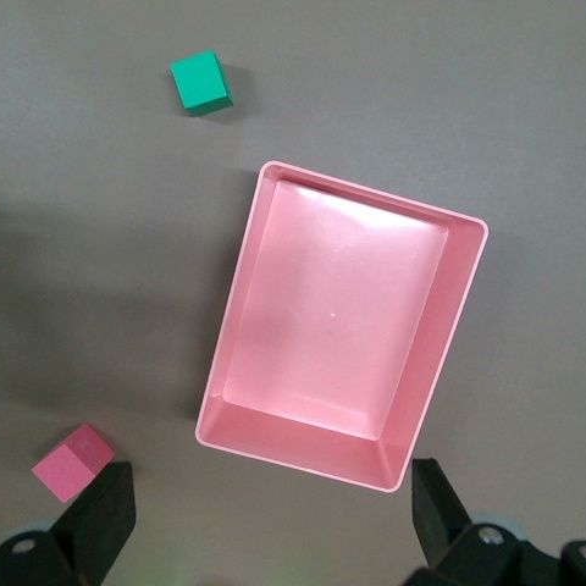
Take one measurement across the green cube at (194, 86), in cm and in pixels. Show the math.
Real size ≈ 5.1 cm
Edge pixels: (178, 92), (223, 77)
Size in the image = √((223 − 178)² + (92 − 77)²) = 47 px
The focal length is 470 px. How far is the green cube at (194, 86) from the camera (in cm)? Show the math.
Depth = focal length × real size ÷ size in the image = 470 × 5.1 ÷ 47 = 51.0 cm
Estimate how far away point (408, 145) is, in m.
0.558
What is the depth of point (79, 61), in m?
0.546
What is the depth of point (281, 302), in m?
0.598
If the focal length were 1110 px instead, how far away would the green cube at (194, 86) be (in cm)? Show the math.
Depth = focal length × real size ÷ size in the image = 1110 × 5.1 ÷ 47 = 120.4 cm
